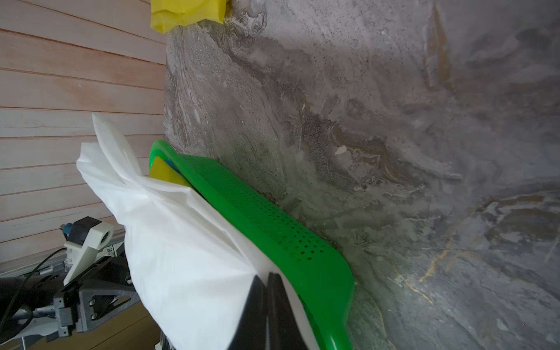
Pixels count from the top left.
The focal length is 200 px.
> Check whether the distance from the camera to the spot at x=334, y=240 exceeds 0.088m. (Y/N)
Y
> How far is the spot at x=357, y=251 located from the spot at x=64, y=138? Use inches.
approximately 27.2in
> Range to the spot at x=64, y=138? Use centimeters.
approximately 49.1cm
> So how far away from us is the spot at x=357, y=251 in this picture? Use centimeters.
approximately 20.0cm
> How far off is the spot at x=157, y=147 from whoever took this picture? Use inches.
approximately 10.9in
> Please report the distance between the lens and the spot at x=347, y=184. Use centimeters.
approximately 19.6cm
